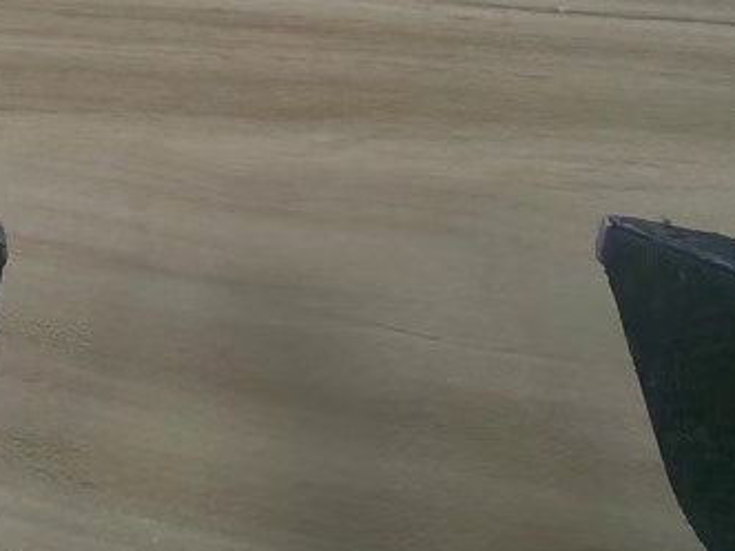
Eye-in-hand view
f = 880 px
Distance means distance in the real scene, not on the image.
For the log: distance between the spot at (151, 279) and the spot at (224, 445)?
3.5 cm
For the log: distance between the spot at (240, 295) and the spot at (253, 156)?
3.2 cm
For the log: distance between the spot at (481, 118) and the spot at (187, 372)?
8.0 cm
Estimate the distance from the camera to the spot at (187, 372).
15.2 cm
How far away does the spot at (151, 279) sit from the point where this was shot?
16.1 cm
